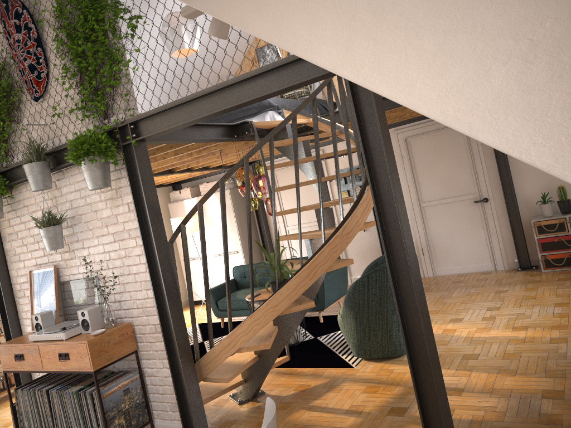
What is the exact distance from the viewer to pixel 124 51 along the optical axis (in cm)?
375

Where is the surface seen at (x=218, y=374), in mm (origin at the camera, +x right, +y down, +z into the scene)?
(-536, 1447, 3943)

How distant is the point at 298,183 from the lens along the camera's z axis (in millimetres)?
3775

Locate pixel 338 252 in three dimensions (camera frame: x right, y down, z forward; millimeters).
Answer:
(403, 457, 3781)

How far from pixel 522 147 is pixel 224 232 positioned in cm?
312

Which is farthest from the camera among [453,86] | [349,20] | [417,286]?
[417,286]

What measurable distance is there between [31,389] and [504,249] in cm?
601

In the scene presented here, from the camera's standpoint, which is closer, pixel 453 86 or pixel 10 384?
pixel 453 86

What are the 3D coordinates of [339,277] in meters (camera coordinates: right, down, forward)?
(0.73, 1.14, 6.61)

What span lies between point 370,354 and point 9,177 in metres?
3.79

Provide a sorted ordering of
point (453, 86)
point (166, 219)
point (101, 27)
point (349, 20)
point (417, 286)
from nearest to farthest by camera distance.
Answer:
point (453, 86), point (349, 20), point (417, 286), point (101, 27), point (166, 219)

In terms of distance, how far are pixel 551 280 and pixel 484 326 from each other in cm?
166

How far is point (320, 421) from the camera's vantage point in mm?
3693

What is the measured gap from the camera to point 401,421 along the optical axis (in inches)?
135

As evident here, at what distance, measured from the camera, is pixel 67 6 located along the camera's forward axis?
4.02 m

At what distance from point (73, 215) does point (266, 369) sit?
2143 millimetres

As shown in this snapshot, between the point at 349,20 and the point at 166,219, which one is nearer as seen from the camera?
the point at 349,20

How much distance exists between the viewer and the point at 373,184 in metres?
2.83

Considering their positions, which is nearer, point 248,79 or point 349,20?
point 349,20

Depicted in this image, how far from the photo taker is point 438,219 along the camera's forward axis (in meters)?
7.41

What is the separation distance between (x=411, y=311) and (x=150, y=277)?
200cm

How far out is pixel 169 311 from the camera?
3.72m

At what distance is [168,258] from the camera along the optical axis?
3801 millimetres
